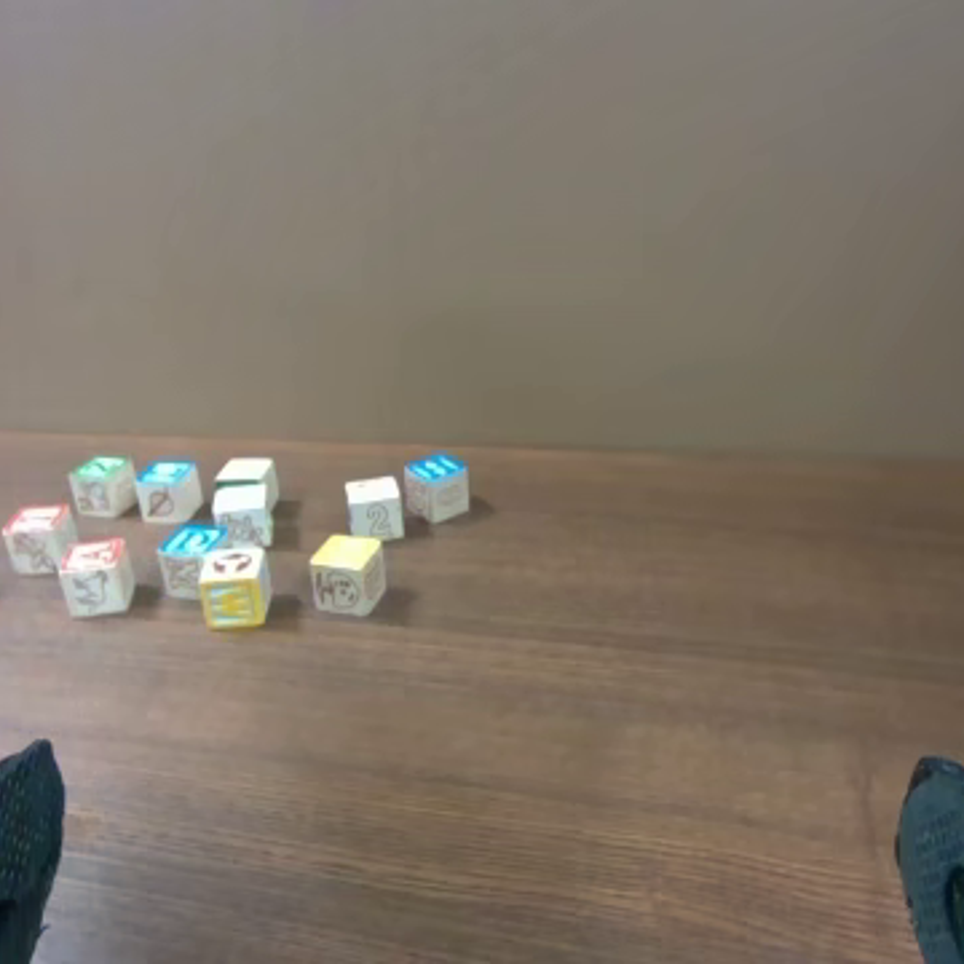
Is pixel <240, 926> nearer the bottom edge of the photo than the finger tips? Yes.
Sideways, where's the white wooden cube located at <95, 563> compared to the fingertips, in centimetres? In the left-right direction, the white wooden cube located at <95, 563> is displaced from the claw by 20.8 centimetres left.
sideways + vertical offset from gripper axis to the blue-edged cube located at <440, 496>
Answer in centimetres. The in-plane displacement from the gripper axis to the blue-edged cube located at <440, 496> amounts to 2.8 centimetres left and 16.2 centimetres down.
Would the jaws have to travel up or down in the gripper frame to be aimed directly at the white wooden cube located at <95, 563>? For pointing at the white wooden cube located at <95, 563>, the required vertical shift in the tool frame is down.
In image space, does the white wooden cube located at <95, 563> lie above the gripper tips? Yes.
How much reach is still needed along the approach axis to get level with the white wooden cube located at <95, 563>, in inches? To be level with the white wooden cube located at <95, 563>, the gripper must still advance 12.9 inches.
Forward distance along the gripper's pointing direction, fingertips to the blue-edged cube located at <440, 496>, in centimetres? The forward offset of the blue-edged cube located at <440, 496> from the gripper's fingertips along the gripper's axis is 41.3 centimetres.
